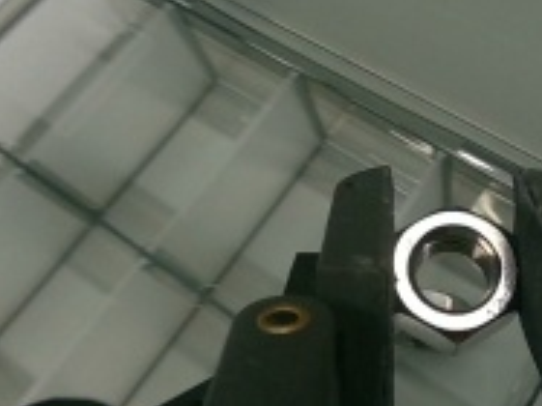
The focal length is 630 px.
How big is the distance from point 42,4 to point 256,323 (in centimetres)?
18.3

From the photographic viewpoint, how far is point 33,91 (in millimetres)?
232

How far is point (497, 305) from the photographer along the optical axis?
0.093 metres

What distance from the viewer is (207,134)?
226 millimetres

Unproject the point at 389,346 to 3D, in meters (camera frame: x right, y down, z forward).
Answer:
(0.014, 0.017, 0.076)

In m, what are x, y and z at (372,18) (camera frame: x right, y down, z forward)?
(0.036, -0.065, 0.219)

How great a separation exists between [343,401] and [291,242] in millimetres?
127

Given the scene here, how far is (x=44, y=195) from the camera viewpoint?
198 millimetres

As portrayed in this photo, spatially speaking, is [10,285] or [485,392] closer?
[485,392]

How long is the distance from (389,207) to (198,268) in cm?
10.4

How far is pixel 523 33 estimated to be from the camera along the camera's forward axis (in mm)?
204

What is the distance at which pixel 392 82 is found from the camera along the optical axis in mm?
206

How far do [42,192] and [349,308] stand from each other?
14.4 centimetres

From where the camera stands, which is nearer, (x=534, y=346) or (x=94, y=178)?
(x=534, y=346)

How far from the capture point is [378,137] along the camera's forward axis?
0.205 meters

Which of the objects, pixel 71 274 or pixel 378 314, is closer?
pixel 378 314

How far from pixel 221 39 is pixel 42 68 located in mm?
69

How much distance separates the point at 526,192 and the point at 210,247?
0.113 metres

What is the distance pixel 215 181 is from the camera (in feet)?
0.564

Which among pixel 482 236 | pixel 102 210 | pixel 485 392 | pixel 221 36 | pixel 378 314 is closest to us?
pixel 378 314

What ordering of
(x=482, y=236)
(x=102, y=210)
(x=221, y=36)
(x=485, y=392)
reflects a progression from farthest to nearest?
1. (x=102, y=210)
2. (x=221, y=36)
3. (x=485, y=392)
4. (x=482, y=236)

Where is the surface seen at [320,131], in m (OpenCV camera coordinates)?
(0.017, -0.023, 0.206)

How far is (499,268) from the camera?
0.096 metres
